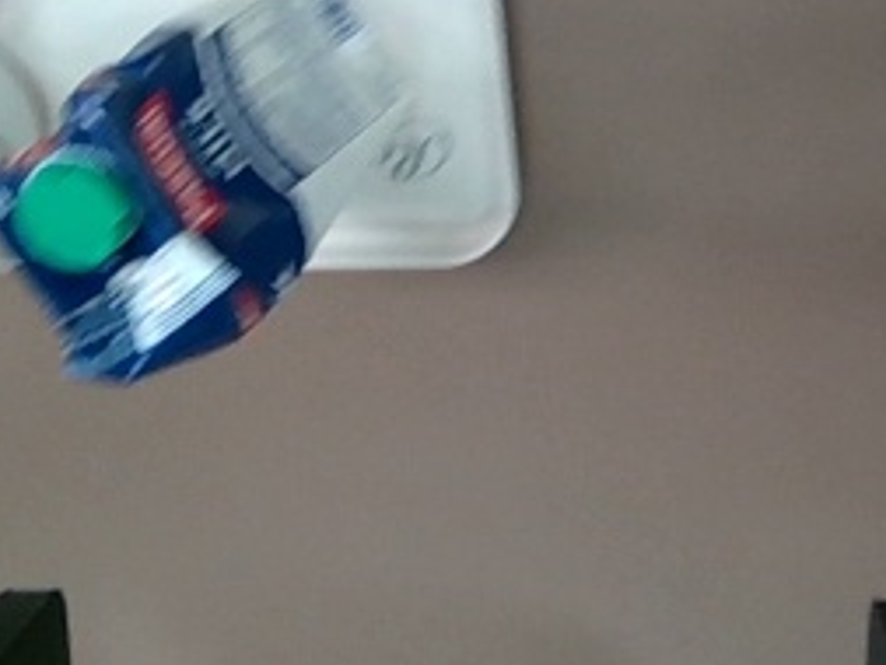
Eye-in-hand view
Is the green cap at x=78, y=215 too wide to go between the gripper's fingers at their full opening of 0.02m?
yes
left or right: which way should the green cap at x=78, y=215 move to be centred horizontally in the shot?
right
